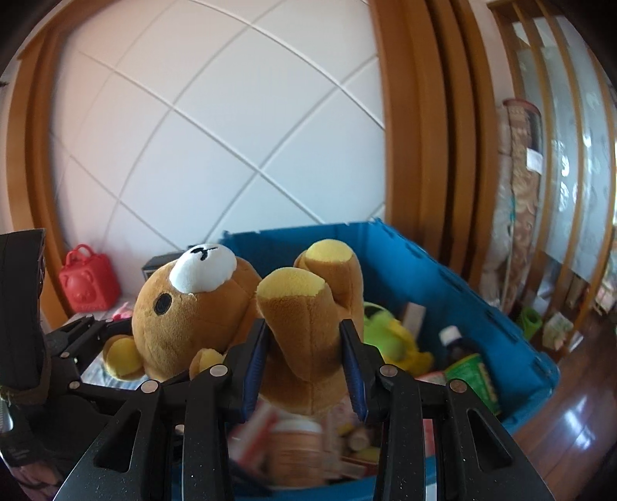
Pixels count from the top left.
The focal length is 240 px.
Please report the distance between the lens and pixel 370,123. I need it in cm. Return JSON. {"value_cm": 69.4}
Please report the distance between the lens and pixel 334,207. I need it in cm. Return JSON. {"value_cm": 81.2}
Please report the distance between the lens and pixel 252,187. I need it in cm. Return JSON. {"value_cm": 75.6}
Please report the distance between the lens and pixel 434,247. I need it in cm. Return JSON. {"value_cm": 75.5}
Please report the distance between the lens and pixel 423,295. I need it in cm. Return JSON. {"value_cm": 36.6}
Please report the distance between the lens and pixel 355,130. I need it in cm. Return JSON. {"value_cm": 70.3}
